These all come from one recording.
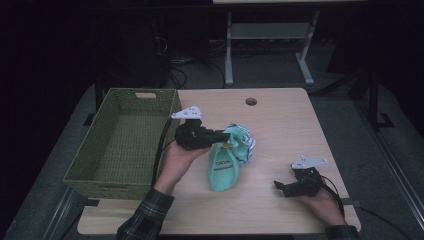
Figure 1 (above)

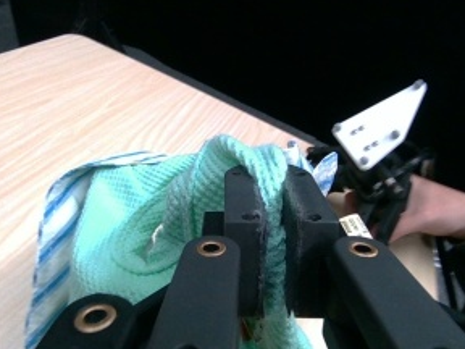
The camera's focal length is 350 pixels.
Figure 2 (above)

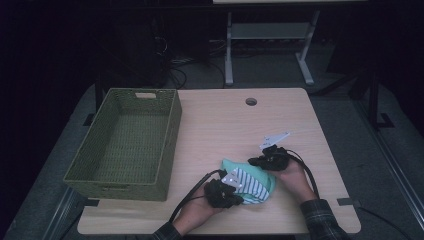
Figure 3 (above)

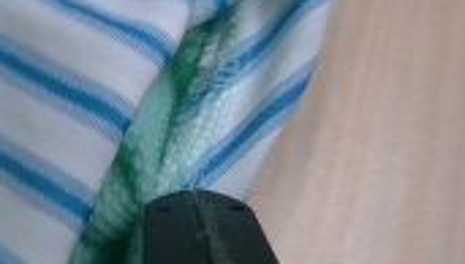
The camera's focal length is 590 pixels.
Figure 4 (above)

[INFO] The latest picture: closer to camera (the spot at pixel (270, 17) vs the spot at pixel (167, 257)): the spot at pixel (167, 257)
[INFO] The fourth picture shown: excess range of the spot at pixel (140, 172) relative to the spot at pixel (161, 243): 2.4 cm
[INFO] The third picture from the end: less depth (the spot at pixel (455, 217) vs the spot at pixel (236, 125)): the spot at pixel (455, 217)
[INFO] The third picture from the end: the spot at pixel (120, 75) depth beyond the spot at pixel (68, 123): 10.4 cm
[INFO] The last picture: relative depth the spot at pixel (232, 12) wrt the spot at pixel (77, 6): 2.4 cm
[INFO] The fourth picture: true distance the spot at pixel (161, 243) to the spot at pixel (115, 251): 1.8 cm
